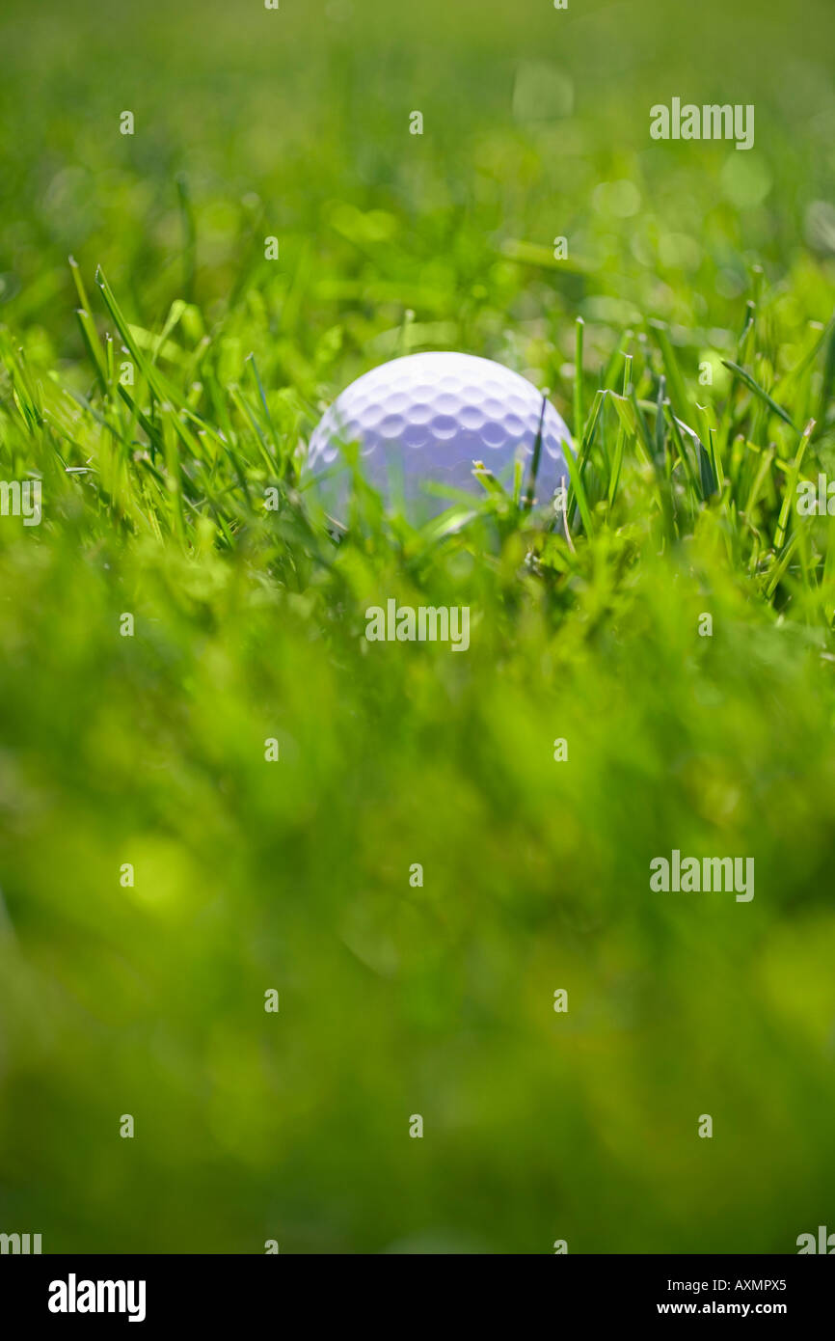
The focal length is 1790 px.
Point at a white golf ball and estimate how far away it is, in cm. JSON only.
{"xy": [437, 430], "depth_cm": 29.6}
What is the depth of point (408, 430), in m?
0.296
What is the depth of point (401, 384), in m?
0.304
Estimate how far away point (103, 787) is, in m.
0.227
